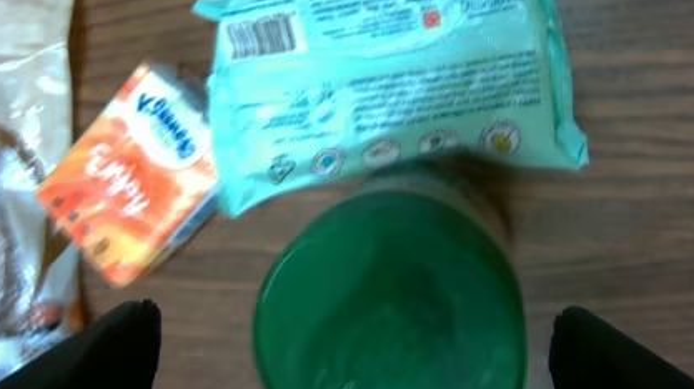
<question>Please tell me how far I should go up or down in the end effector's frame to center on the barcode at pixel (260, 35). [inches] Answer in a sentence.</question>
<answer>Nudge it 1.0 inches up.</answer>
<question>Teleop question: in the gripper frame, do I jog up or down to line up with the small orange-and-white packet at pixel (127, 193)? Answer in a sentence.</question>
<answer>To aim directly at the small orange-and-white packet at pixel (127, 193), the end effector must shift, in its own frame, down.</answer>
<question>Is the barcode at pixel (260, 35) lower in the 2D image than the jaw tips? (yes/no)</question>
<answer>No.</answer>
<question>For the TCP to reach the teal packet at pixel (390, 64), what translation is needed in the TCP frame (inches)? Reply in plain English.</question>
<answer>Should be 0.4 inches to the right, 0.7 inches up and 4.0 inches forward.</answer>
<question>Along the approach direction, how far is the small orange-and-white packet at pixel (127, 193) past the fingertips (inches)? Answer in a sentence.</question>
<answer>The small orange-and-white packet at pixel (127, 193) is 4.1 inches ahead.</answer>
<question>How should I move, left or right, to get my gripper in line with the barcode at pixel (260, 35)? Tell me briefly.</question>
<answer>Left, as far as I can tell.</answer>
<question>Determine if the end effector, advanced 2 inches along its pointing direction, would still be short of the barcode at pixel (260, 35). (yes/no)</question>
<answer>yes</answer>
